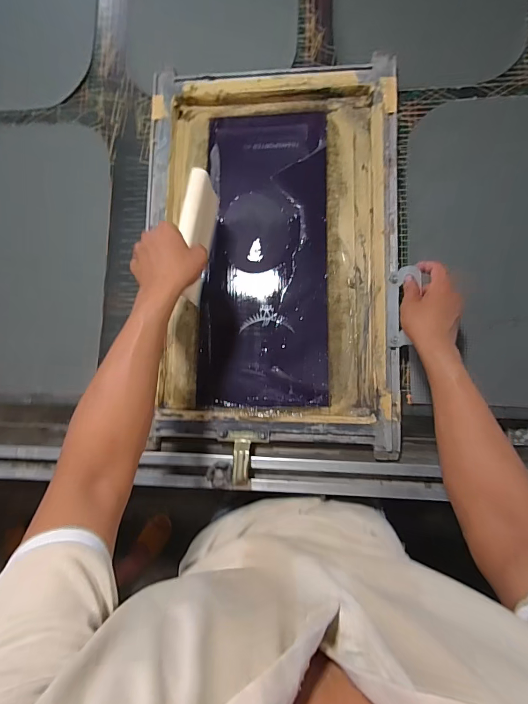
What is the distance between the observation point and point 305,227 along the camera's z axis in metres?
0.627

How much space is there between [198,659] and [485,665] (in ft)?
0.547

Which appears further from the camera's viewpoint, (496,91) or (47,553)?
(496,91)

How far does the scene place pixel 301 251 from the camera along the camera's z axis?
625 millimetres

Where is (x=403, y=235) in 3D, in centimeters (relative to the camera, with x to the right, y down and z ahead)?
(23.2, -19.4, 60.5)

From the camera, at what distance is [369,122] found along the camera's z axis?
0.614 metres

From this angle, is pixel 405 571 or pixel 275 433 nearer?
pixel 405 571

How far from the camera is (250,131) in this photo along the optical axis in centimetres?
65.3

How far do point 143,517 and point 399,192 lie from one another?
4.568ft

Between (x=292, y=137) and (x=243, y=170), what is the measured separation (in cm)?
10.5

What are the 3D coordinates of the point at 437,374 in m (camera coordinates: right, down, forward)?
(0.210, 0.027, 0.440)

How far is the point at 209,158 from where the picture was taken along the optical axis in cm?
65.8

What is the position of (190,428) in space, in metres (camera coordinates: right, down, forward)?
(-0.120, 0.124, 0.589)

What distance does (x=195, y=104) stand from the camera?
66.9 cm

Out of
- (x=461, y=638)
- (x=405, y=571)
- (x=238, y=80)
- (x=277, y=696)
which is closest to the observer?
(x=277, y=696)

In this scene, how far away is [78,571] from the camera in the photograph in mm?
248

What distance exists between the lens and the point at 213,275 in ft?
2.087

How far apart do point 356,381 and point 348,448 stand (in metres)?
0.108

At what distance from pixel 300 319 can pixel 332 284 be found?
0.078 m

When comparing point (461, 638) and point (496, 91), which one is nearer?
point (461, 638)

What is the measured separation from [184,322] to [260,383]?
172mm

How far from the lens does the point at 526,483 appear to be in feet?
1.161

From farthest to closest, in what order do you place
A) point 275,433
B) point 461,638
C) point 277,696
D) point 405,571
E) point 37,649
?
point 275,433, point 405,571, point 461,638, point 37,649, point 277,696
